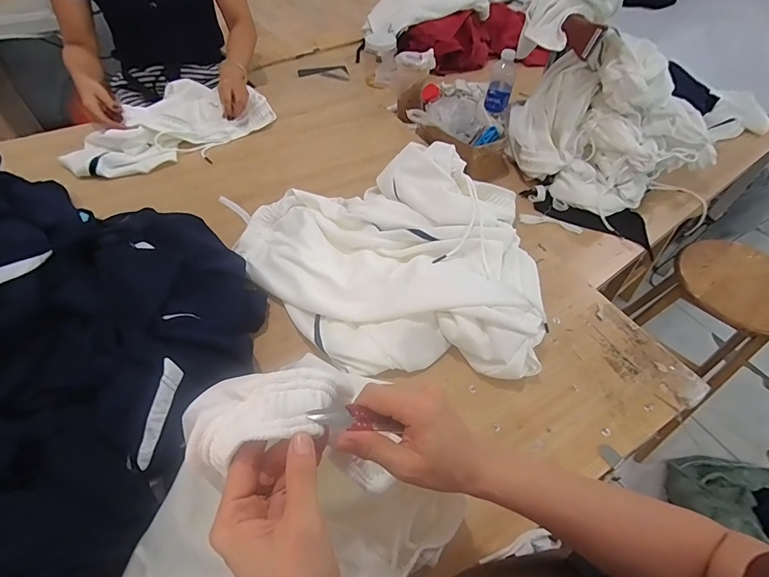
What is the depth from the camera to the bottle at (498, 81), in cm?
94.9
